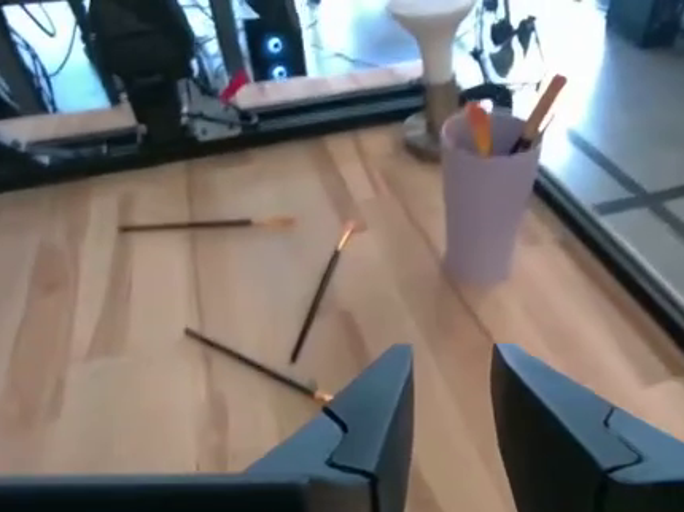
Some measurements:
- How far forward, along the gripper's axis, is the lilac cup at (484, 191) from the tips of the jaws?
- approx. 0.287 meters
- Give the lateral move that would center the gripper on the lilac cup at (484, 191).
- right 0.041 meters
